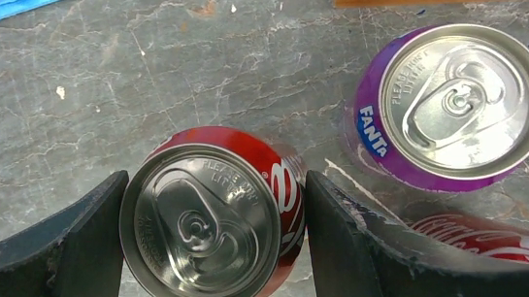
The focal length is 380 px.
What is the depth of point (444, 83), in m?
0.13
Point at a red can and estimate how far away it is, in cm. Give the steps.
Pixel: (213, 218)
Edge pixels: (120, 218), (304, 221)
Span in the image = √((304 - 120)² + (221 - 218)²) = 184 px
True span ≈ 6.0 cm
Depth = focal length × true span / span in the image = 380 × 6.0 / 184 = 12.4 cm
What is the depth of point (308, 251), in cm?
24.2
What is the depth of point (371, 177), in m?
0.24
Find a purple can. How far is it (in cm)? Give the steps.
Pixel: (437, 115)
Edge pixels: (436, 26), (436, 191)
Span in the image = 191 - 26 = 165 px
True span ≈ 5.9 cm
Depth = focal length × true span / span in the image = 380 × 5.9 / 165 = 13.6 cm
